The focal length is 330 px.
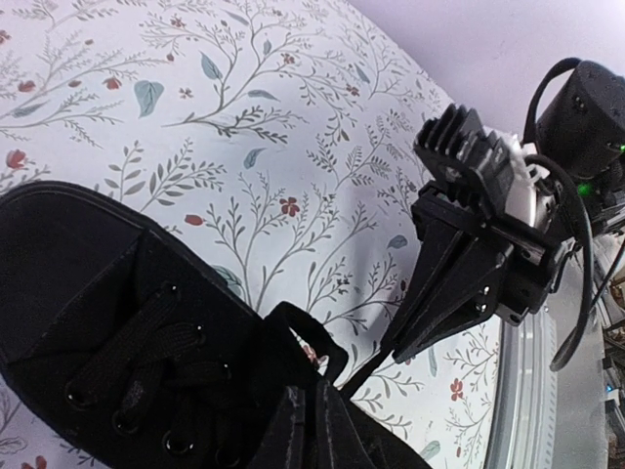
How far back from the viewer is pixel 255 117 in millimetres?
221

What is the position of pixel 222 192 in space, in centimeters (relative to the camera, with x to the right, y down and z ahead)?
(-4.9, -2.1, 18.1)

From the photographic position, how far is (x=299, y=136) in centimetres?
23.8

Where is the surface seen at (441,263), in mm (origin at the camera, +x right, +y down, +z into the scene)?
(73, 18, 173)

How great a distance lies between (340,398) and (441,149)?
3.72 inches

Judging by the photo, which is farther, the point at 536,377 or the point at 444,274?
the point at 536,377

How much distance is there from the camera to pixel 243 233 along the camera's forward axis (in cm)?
17.8

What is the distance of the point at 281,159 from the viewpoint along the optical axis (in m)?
0.218

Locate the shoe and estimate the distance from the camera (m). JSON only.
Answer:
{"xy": [89, 323], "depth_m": 0.080}

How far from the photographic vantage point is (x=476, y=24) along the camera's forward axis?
0.445 metres

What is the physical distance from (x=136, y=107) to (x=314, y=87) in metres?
0.164

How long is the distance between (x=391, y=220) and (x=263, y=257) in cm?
12.0

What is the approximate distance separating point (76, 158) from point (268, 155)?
0.118 metres

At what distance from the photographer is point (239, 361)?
0.111 m

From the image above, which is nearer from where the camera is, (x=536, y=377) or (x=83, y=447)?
(x=83, y=447)

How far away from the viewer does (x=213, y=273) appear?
12.7 centimetres

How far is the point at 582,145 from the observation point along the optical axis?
0.143 meters

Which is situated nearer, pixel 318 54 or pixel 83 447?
pixel 83 447
